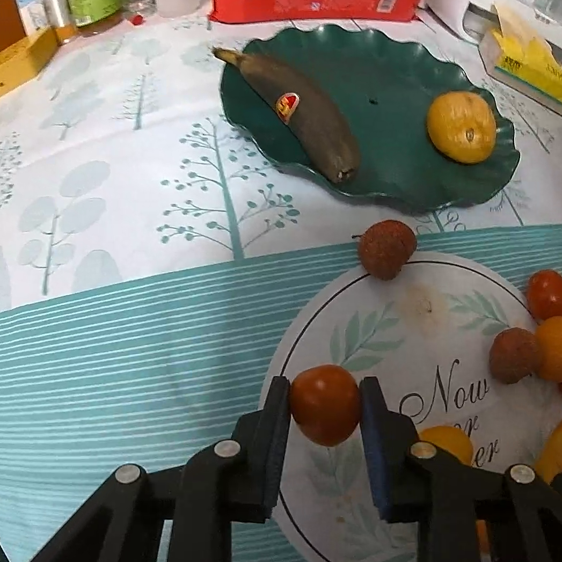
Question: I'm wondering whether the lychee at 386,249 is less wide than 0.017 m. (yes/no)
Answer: No

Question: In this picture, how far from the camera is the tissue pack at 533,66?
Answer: The depth is 26.5 cm.

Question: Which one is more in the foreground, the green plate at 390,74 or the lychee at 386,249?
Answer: The lychee is nearer the lens.

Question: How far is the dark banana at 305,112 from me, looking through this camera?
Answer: Around 17.7 cm.

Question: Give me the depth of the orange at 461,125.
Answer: Around 18.6 cm.

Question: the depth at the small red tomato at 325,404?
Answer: Roughly 10.7 cm.

